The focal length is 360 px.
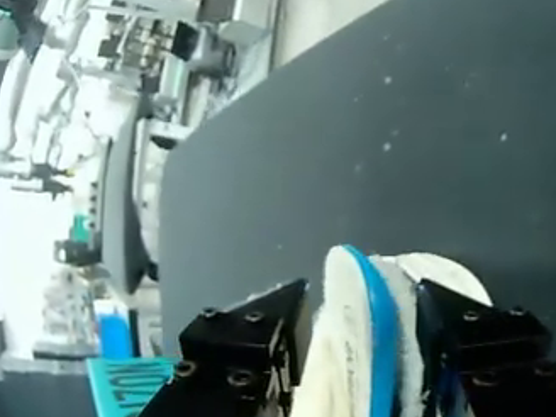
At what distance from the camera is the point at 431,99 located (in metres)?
0.177

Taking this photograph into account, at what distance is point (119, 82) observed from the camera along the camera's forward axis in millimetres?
3275

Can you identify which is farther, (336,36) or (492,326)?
(336,36)

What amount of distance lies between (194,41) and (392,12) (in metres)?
2.243

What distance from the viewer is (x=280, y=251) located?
11.62 inches

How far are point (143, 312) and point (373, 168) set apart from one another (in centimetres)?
124.3

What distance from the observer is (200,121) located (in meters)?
2.555

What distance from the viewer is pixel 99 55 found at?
2.937m

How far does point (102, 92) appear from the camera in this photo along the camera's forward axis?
3.716 metres

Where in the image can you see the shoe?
(361, 377)

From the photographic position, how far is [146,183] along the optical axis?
1.221m

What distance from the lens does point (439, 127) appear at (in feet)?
0.562

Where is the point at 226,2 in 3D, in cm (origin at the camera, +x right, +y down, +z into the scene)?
(-32.4, -105.8, 166.4)

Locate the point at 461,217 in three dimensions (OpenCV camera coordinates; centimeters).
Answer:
(8.9, 0.6, 15.9)

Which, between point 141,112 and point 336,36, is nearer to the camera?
point 336,36

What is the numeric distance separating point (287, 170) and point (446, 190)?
15.1cm

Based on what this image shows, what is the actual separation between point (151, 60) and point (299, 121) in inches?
143.56

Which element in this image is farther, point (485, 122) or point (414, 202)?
point (414, 202)
